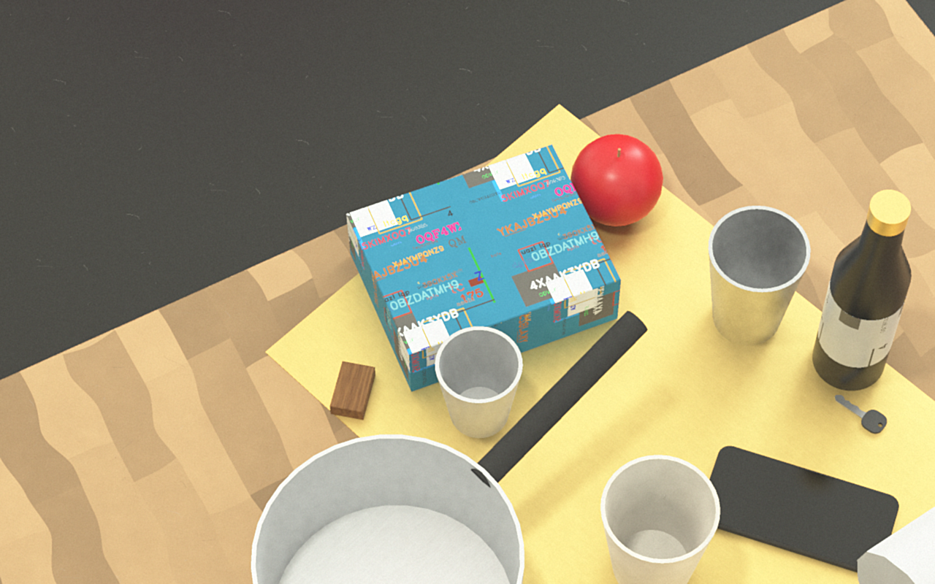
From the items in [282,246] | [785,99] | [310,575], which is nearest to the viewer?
[310,575]

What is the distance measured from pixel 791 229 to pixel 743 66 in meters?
0.256

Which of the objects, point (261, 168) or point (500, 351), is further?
point (261, 168)

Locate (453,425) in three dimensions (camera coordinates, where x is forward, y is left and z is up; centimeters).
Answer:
(185.2, 1.1, -10.8)

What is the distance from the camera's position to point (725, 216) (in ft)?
5.988

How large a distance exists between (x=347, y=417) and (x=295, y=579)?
0.149 metres

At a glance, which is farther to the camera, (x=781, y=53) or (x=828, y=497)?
(x=781, y=53)

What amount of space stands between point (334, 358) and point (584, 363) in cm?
25.4

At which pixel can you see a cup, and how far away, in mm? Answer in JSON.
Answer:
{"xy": [478, 379], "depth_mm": 1857}

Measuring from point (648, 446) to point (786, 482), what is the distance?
11.4 centimetres

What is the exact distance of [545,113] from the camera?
9.251ft

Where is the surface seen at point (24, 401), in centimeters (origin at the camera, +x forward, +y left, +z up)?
(186.8, 36.3, -9.0)

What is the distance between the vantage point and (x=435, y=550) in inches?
70.51

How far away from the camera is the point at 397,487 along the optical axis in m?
1.785

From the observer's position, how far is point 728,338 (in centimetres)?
188.6

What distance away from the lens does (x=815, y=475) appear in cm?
181.6

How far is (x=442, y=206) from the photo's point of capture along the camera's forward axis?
1884mm

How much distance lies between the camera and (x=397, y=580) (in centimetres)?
177.8

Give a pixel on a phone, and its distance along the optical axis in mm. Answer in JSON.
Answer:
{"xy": [800, 508], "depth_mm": 1802}
